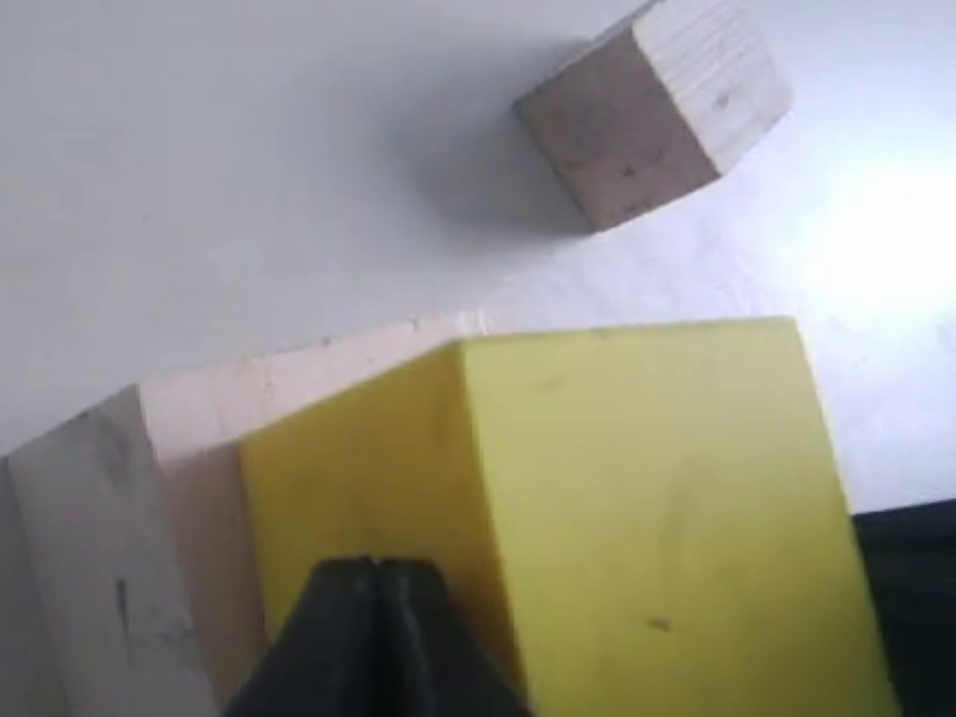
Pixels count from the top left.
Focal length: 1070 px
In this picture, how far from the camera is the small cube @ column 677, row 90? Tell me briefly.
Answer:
Somewhere near 29 cm.
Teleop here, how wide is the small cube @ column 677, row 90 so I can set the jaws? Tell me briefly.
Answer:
About 7 cm.
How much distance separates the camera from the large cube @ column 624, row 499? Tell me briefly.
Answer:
About 12 cm.
